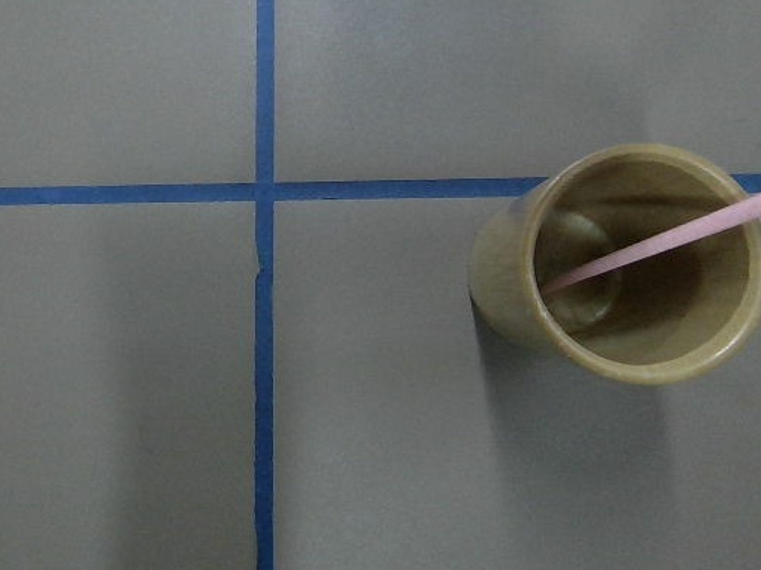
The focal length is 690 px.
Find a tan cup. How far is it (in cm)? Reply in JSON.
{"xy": [502, 276], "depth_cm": 27.1}
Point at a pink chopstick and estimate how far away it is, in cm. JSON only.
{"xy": [712, 224], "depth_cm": 24.1}
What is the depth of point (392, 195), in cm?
37.5
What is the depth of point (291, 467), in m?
0.366
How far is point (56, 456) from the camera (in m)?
0.377
